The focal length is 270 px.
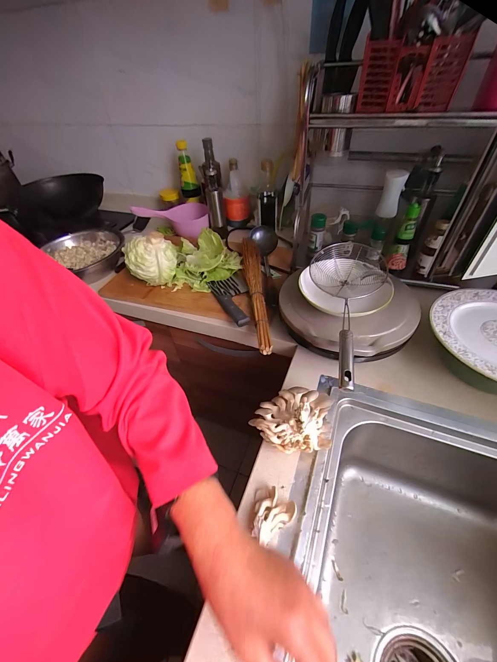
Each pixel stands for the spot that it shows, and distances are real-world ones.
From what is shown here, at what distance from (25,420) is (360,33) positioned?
37.00 inches

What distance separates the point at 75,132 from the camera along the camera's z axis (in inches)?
43.37

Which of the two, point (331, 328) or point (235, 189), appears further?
point (235, 189)

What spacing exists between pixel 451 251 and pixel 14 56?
162.6 centimetres

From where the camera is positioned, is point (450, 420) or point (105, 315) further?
point (450, 420)

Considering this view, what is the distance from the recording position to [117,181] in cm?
120.5

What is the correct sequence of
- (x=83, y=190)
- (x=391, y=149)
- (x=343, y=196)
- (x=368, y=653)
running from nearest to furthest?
(x=368, y=653) → (x=391, y=149) → (x=343, y=196) → (x=83, y=190)

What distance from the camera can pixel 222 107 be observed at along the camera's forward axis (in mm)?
912

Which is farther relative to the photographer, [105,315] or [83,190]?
[83,190]

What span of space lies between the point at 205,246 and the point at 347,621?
0.89m

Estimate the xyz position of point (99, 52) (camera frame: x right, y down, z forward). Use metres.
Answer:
(-0.527, -0.988, 0.962)

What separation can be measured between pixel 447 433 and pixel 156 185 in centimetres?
136.1

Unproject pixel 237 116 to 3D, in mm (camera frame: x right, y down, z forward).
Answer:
(-36, -713, 901)

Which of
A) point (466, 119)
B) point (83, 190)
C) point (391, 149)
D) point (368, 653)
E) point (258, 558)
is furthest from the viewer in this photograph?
point (83, 190)

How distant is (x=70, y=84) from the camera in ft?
3.30

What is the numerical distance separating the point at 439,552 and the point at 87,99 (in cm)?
166.3

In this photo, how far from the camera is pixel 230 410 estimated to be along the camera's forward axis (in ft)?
3.32

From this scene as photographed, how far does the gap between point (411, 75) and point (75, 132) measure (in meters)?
1.22

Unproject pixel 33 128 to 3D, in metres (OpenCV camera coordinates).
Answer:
(-0.912, -0.856, 1.149)

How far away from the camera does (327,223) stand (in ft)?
2.52

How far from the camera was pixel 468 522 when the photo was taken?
0.52 meters

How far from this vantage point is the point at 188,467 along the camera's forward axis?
0.829 feet

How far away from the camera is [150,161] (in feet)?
3.78
